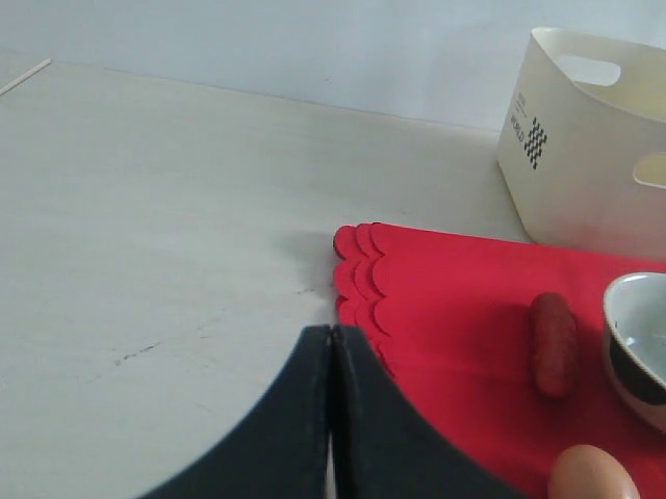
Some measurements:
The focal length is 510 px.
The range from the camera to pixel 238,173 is 49.9 centimeters.
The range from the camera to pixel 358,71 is 63.7 centimeters.
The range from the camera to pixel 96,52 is 64.7 centimeters.
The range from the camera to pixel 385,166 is 55.0 centimeters.
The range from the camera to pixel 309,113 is 63.4 centimeters.
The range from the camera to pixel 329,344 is 10.3 centimeters.
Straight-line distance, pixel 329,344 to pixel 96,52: 66.3 centimeters.
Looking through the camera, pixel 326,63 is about 63.4 centimeters away.
